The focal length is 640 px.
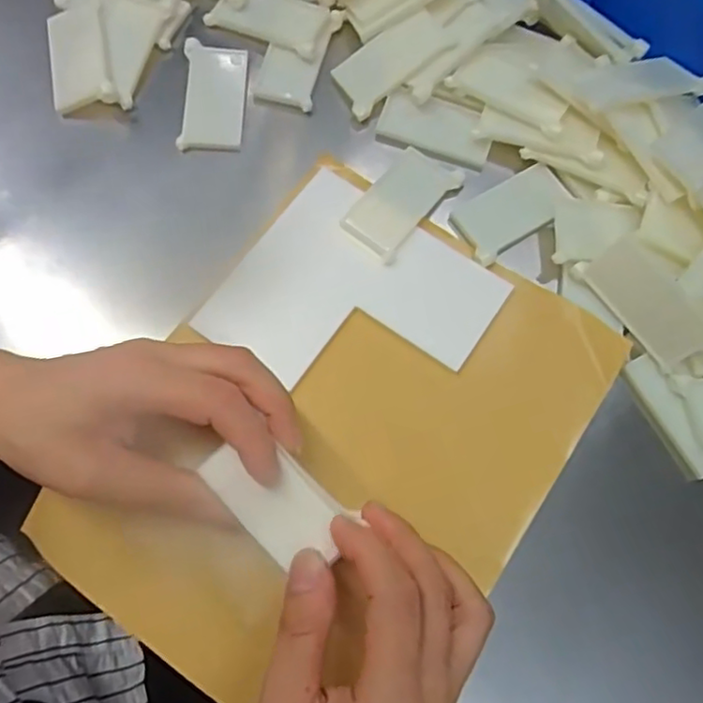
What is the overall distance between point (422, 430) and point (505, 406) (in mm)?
46

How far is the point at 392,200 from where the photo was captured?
1.222 feet

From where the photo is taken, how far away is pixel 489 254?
366 millimetres

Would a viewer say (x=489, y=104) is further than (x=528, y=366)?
Yes

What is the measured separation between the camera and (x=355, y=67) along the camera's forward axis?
0.398 m

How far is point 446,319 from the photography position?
0.379 meters

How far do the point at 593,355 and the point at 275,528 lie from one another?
0.192 metres

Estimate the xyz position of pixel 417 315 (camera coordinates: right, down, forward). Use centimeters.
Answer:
(3.9, -2.2, 38.1)

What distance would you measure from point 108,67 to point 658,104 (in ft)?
1.044

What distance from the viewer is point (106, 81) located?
37.2 centimetres

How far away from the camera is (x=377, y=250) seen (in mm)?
361

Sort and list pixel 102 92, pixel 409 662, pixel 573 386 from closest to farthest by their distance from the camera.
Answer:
pixel 409 662 → pixel 573 386 → pixel 102 92

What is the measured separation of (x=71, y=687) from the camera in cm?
34.9

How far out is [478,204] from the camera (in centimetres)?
38.3

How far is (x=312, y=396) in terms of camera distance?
338 mm

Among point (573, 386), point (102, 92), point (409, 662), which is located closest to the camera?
point (409, 662)

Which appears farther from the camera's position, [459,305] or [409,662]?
[459,305]

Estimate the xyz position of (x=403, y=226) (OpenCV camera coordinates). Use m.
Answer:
(0.030, -0.072, 0.368)

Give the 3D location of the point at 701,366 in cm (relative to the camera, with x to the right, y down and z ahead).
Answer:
(19.0, 0.8, 34.8)

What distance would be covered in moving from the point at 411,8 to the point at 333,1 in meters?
0.054

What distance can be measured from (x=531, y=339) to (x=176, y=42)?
0.293 metres

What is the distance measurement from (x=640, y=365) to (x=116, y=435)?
273mm

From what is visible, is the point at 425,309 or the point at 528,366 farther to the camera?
the point at 425,309
